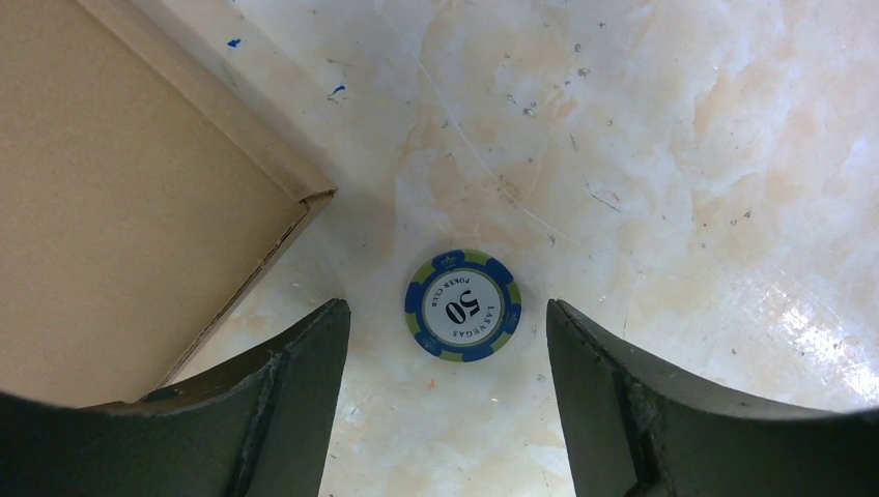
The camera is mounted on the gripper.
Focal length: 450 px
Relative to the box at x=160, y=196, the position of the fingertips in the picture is lower.
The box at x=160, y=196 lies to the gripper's left.
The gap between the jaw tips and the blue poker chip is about 0.3 in.
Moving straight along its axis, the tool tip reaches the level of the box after 0.9 in.
